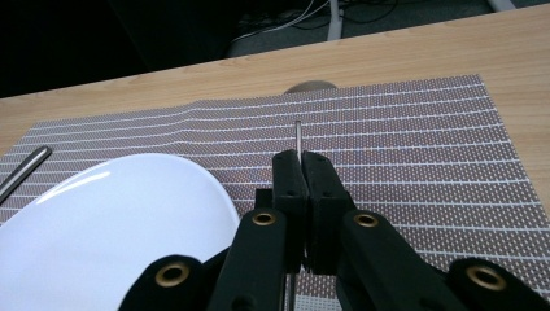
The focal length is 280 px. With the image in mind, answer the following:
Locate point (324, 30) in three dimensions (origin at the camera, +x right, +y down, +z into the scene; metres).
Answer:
(0.277, -0.688, 1.546)

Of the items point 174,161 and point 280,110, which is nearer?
point 174,161

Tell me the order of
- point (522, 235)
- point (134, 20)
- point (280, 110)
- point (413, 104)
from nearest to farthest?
point (522, 235) < point (413, 104) < point (280, 110) < point (134, 20)

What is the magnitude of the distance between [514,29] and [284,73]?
0.584ft

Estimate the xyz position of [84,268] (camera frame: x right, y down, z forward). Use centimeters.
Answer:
(-11.5, 6.9, 17.0)

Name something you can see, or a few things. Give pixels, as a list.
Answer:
- thin utensil [297, 135]

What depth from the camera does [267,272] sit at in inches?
2.10

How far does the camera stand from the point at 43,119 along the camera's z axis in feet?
1.09

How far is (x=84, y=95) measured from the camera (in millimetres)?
346

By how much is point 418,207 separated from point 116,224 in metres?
0.18

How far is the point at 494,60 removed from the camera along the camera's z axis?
0.20m

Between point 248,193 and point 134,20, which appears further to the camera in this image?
point 134,20

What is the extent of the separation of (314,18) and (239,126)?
1666 millimetres

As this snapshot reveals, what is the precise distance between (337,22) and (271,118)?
1473mm

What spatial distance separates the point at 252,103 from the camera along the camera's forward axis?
9.43 inches

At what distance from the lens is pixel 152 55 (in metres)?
1.29

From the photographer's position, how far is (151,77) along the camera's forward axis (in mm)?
327

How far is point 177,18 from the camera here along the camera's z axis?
1258 millimetres
